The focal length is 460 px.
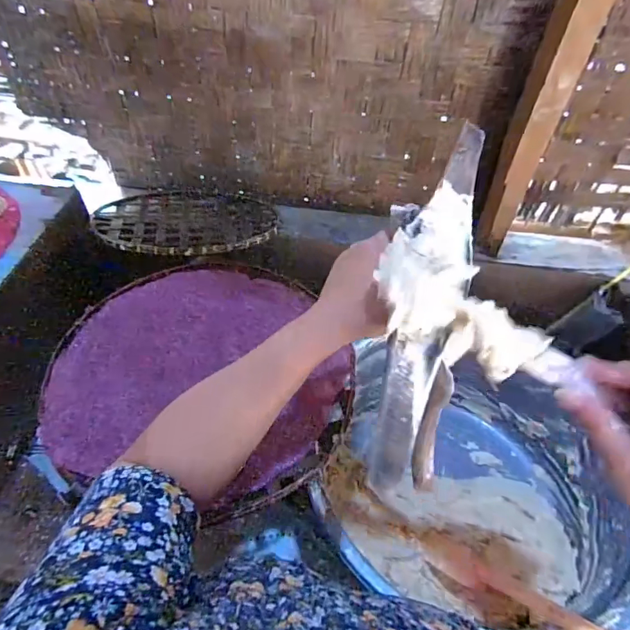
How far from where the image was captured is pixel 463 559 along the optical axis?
0.55 meters

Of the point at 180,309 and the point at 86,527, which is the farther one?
the point at 180,309

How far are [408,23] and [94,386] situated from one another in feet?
2.21

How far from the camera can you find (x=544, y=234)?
969 mm

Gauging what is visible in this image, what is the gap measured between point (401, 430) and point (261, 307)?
40.2cm

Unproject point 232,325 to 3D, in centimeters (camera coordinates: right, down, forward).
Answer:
(-11.5, 1.5, 62.9)

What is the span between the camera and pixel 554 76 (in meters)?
0.65

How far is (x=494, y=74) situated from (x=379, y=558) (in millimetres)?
722

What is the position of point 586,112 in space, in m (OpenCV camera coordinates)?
(0.441, -0.331, 0.785)

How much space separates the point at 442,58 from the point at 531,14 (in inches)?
5.00

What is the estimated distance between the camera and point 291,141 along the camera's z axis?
2.915 ft

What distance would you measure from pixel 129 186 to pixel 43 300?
1.442ft

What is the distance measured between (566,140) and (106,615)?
925 millimetres

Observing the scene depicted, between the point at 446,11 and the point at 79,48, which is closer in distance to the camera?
the point at 446,11

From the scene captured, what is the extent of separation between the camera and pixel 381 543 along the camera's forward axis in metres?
0.56

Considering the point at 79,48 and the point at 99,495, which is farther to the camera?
the point at 79,48

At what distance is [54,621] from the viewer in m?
0.20

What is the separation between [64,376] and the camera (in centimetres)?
55.0

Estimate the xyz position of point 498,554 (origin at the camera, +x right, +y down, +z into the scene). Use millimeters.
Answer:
(219, 289, 556)

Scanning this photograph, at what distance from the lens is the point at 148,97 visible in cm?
87.4

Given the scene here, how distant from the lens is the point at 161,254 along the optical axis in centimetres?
69.7

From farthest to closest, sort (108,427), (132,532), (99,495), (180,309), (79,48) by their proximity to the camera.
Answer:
1. (79,48)
2. (180,309)
3. (108,427)
4. (99,495)
5. (132,532)

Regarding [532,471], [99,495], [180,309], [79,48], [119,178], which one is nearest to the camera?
[99,495]
